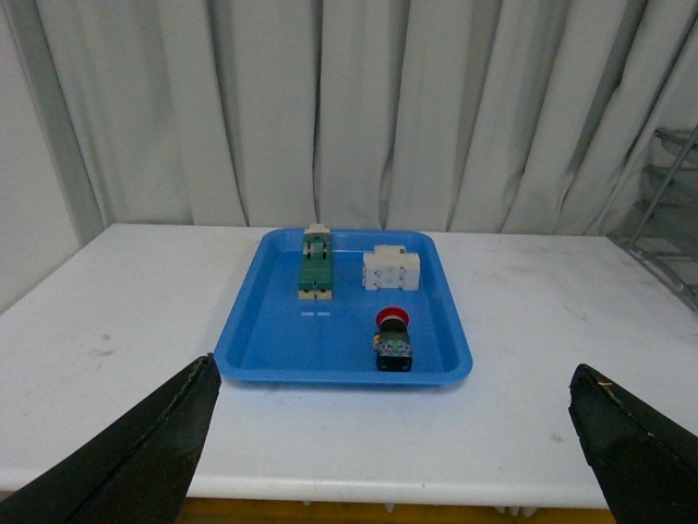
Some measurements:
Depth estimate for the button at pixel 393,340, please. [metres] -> About 0.464 m
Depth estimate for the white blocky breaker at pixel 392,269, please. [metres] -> About 0.587 m
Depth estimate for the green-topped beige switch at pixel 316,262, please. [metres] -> About 0.601 m
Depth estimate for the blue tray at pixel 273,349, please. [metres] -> About 0.496 m
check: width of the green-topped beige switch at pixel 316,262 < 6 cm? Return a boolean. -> True
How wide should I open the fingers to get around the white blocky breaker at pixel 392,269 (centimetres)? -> About 7.6 cm
